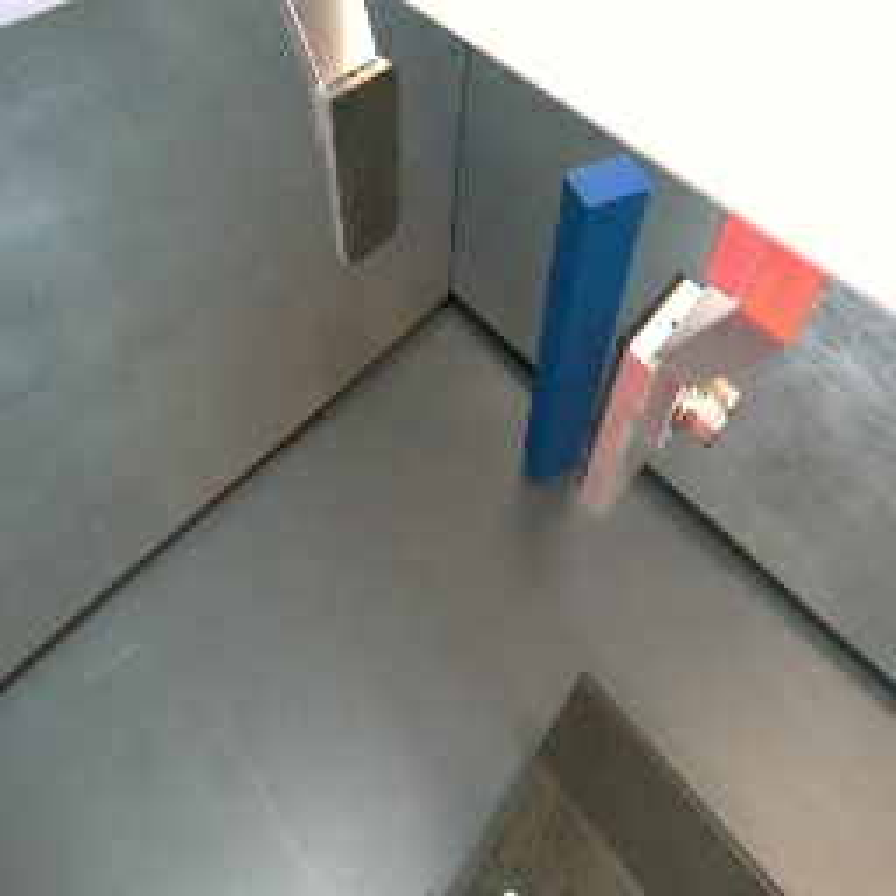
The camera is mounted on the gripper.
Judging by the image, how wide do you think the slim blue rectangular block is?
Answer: 36 millimetres.
